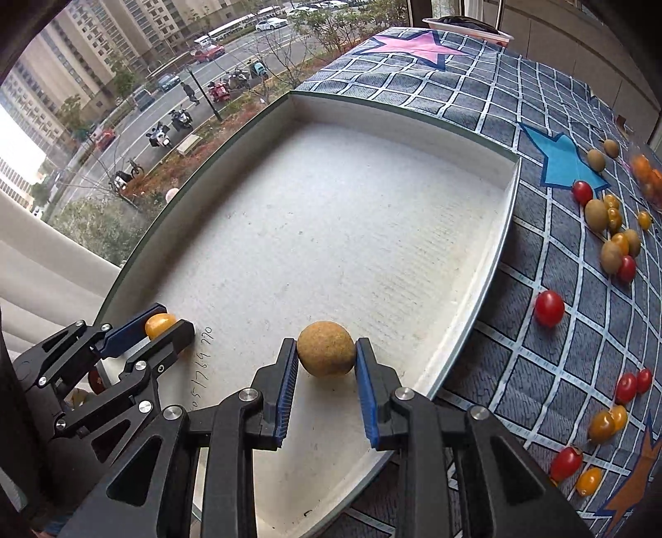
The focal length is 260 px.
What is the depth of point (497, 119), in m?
0.170
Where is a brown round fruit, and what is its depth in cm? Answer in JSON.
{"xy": [326, 348], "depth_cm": 10.9}
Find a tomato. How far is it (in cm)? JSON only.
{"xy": [159, 325], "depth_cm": 13.8}
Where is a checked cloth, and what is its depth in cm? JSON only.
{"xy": [538, 331], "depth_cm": 11.3}
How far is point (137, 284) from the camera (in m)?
0.168
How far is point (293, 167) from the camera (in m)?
0.193
